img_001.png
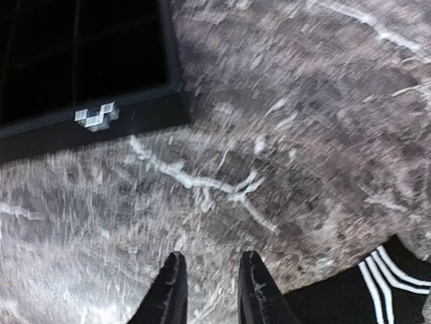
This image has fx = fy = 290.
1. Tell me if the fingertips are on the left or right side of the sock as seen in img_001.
left
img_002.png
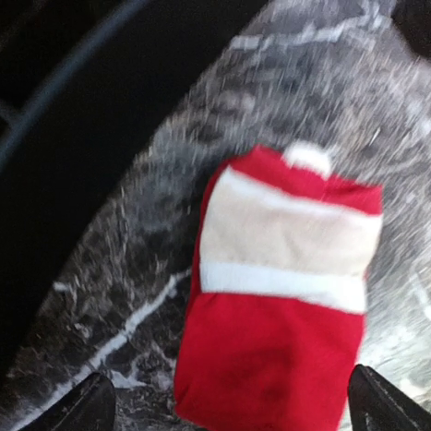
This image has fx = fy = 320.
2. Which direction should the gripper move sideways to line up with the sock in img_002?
right
